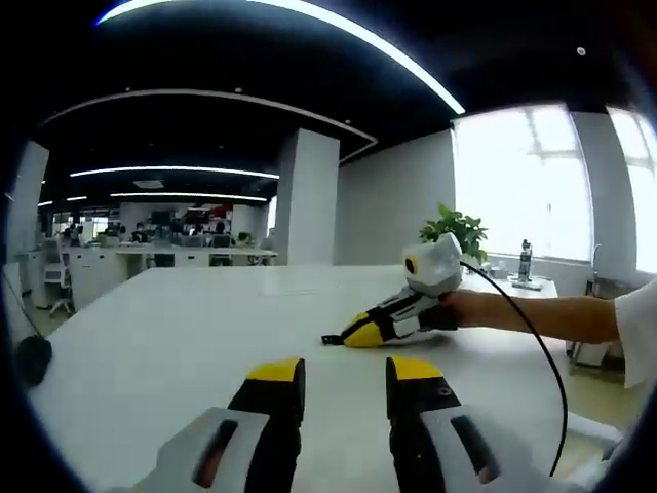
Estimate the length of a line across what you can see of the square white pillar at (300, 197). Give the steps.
Actual size ≈ 89.2 cm
Edge pixels: (277, 196), (335, 199)
Size in the image = √((335 − 277)² + (199 − 196)²) = 58 px
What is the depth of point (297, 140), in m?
2.803
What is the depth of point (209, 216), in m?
4.670
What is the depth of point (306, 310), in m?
0.413
